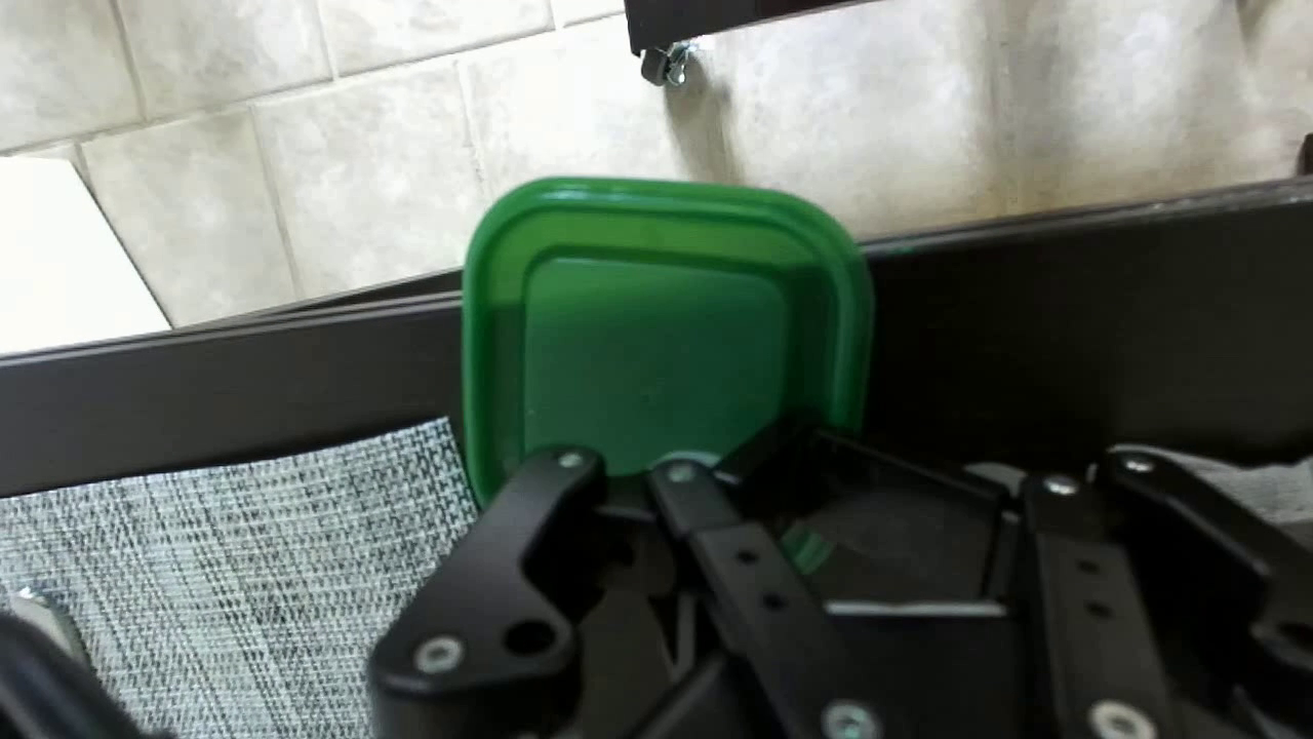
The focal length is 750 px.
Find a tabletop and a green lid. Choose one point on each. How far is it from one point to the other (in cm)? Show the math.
Tabletop: pixel (1087, 318), depth ≈ 14.2 cm
Green lid: pixel (657, 349), depth ≈ 15.7 cm
Gap in the image plane ≈ 8.2 cm
Depth gap = 15.7 - 14.2 = 1.5 cm
Distance = √(gap in the image plane² + depth gap²) = √(8.2² + 1.5²) = 8.3 cm
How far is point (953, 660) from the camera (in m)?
0.09
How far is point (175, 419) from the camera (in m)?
0.20
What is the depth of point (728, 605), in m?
0.09
